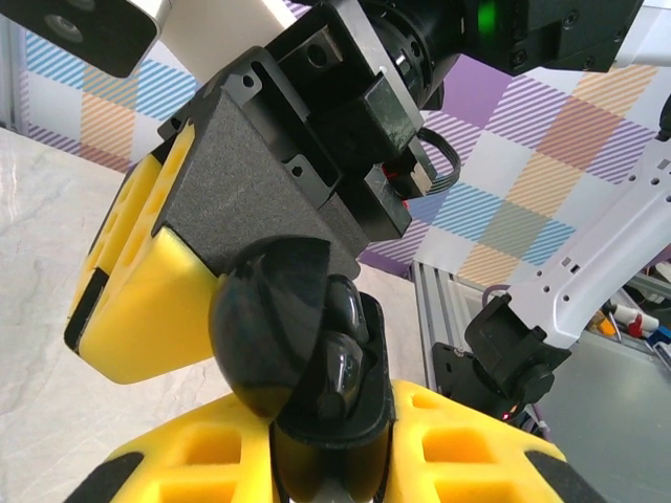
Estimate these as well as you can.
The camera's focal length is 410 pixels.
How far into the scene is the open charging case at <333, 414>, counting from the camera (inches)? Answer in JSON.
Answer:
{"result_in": 2.5}
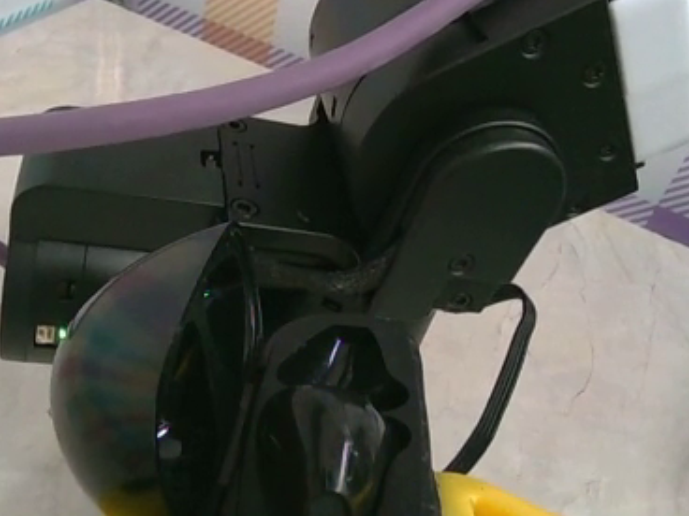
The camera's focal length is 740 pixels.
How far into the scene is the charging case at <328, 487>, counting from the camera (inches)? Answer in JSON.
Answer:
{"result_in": 2.5}
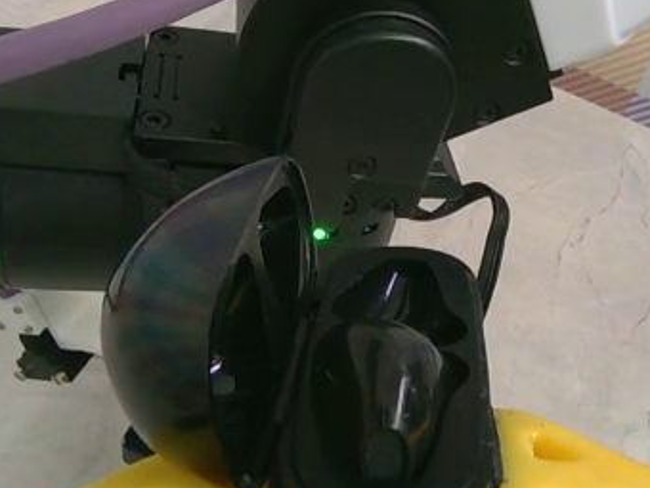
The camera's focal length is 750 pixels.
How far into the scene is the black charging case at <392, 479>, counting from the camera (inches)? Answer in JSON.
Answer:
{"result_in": 2.6}
